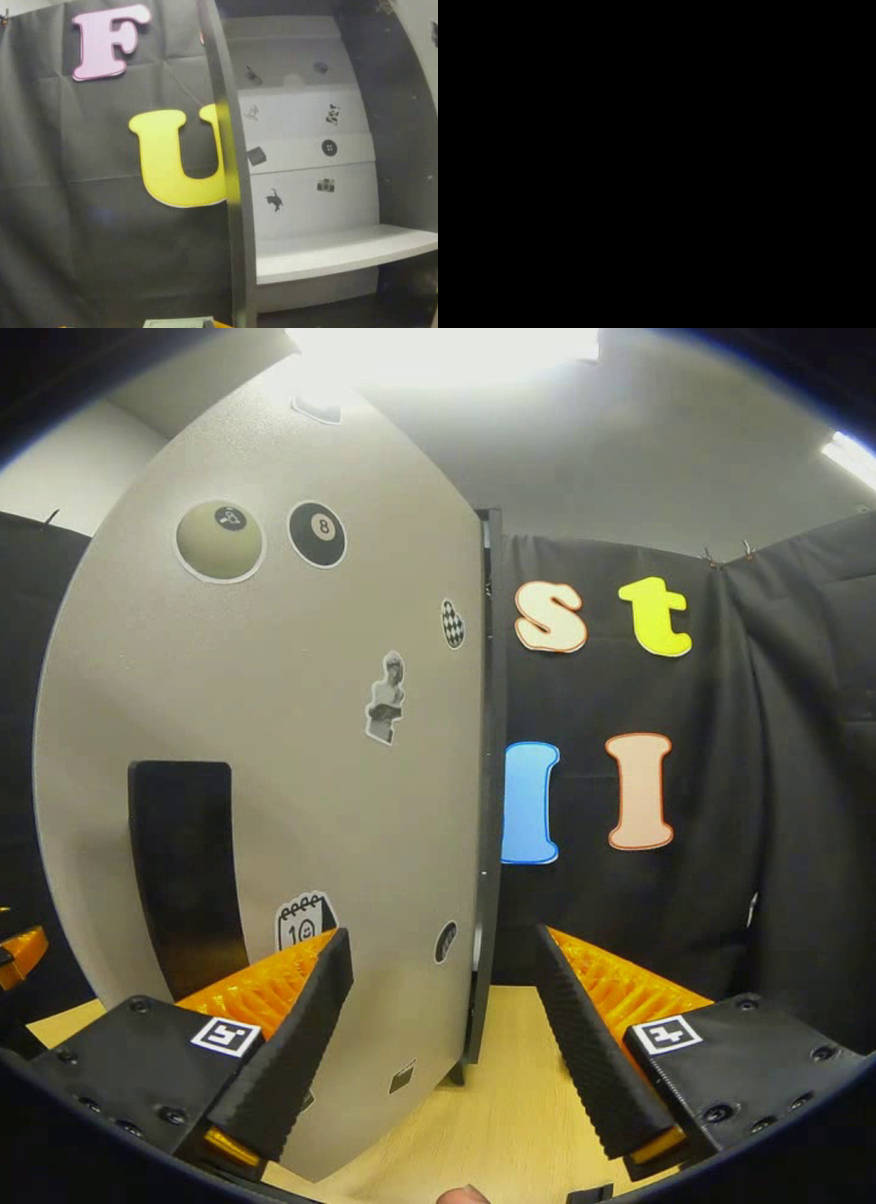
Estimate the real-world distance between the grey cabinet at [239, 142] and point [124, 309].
Straight-line distance, the grey cabinet at [239, 142] to point [124, 309]: 30.6 inches.
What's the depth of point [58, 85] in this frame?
In this image, the depth of point [58, 85] is roughly 37.7 inches.
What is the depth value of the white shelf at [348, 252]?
From the viewpoint of this photo, the white shelf at [348, 252] is 20.1 inches away.
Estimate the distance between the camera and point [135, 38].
Point [135, 38] is at a depth of 40.1 inches.
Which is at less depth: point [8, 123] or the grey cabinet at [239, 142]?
Between point [8, 123] and the grey cabinet at [239, 142], the one more in the foreground is the grey cabinet at [239, 142].
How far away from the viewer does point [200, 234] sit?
The camera's distance to point [200, 234] comes out to 35.9 inches.
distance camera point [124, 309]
The estimated depth of point [124, 309] from the camera is 34.1 inches.
